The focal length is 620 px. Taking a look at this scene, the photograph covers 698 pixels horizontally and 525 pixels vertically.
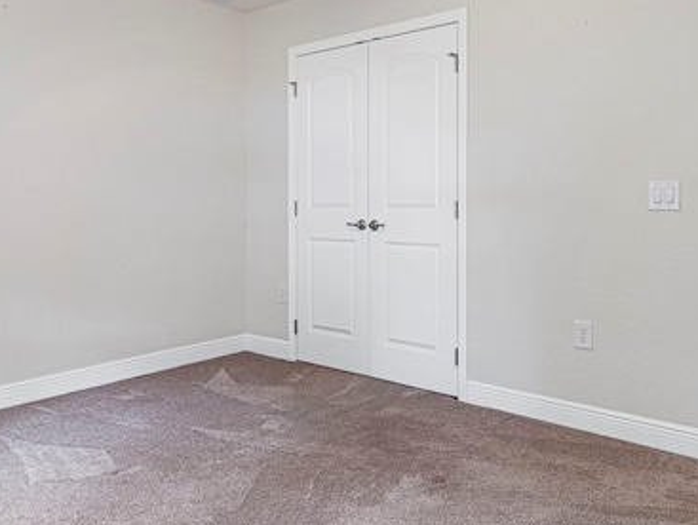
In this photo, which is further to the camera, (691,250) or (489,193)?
(489,193)

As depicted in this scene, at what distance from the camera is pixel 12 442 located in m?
2.84

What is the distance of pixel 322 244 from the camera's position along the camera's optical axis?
13.3ft

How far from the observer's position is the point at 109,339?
3.72m

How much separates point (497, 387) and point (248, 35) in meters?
2.91

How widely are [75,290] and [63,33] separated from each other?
4.73 feet

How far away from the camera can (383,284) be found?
377 centimetres

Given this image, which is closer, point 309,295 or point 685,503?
point 685,503

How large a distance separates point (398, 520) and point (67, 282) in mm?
2297

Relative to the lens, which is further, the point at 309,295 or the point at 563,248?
the point at 309,295

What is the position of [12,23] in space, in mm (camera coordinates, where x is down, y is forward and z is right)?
(-1256, 3129, -1770)

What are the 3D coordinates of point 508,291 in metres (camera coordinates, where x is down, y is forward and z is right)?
(0.14, 3.22, 0.82)

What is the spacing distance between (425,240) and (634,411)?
133 centimetres

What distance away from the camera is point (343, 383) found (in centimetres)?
375

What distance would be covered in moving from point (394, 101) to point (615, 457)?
2.13m

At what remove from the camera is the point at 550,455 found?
8.93ft

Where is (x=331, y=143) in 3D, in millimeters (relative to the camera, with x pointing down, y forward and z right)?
(-770, 3921, -111)

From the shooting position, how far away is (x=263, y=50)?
13.9 ft

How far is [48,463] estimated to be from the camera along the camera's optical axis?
2.63 m

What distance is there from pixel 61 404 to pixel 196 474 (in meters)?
1.22

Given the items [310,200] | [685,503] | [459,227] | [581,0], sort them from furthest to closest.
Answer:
[310,200]
[459,227]
[581,0]
[685,503]

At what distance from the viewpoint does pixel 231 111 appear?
430 cm

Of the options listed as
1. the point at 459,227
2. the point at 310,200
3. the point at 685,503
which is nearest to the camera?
the point at 685,503
